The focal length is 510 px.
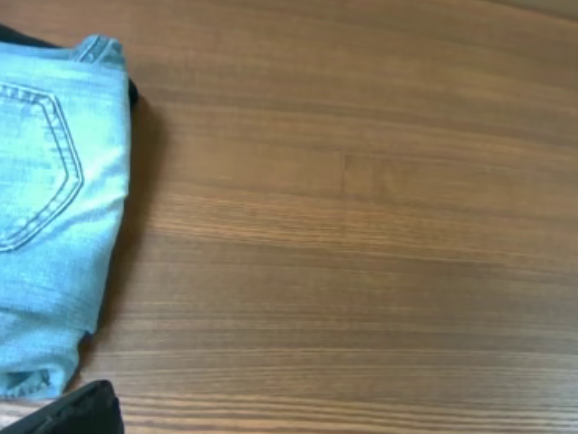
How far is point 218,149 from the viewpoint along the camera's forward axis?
454 mm

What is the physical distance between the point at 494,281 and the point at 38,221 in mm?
345

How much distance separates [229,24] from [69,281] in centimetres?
31.5

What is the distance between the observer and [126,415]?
1.119ft

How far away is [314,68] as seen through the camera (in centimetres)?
51.6

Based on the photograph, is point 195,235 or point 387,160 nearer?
point 195,235

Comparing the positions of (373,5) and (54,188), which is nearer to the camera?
(54,188)

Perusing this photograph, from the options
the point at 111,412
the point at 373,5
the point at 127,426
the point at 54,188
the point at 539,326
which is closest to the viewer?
the point at 111,412

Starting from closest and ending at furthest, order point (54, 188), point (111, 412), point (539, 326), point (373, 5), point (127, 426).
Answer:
point (111, 412), point (127, 426), point (54, 188), point (539, 326), point (373, 5)

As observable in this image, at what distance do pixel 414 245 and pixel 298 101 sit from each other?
17.9 cm

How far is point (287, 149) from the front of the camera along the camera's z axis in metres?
0.46

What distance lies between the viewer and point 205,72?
49.6 cm

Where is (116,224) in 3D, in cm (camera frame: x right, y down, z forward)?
(-11.7, 0.6, 37.6)

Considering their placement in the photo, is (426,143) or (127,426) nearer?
(127,426)

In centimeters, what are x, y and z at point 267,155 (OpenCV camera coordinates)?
(-1.7, -5.3, 45.6)

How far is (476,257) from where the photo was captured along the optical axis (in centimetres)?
42.7

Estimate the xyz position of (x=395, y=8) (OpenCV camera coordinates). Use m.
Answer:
(0.124, -0.241, 0.579)

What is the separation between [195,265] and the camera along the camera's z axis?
15.66 inches

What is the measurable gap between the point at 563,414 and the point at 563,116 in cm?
32.8

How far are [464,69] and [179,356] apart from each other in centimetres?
41.6

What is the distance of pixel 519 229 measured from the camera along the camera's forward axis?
447mm

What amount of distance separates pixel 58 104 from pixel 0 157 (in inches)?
2.00

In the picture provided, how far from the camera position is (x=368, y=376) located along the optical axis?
1.204 feet
